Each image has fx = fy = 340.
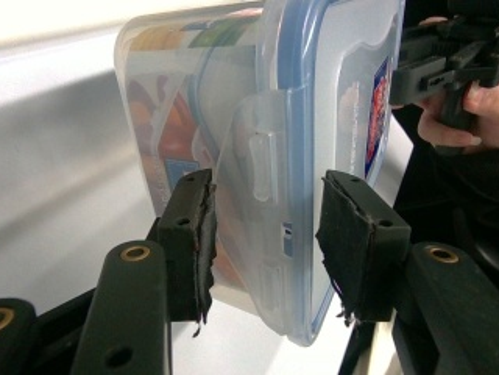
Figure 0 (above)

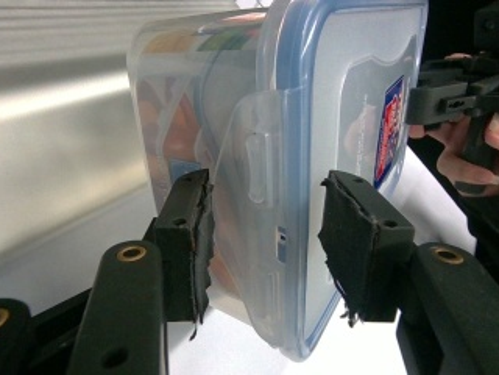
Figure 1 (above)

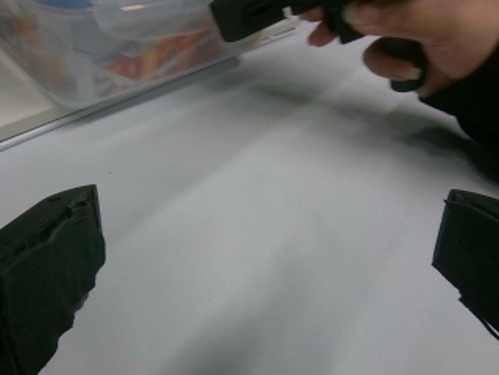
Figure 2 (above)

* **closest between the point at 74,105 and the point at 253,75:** The point at 74,105
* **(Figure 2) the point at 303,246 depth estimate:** 7.5 inches
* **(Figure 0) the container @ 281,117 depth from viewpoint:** 3.5 inches
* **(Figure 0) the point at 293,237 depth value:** 4.1 inches
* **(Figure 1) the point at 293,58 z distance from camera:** 3.2 inches
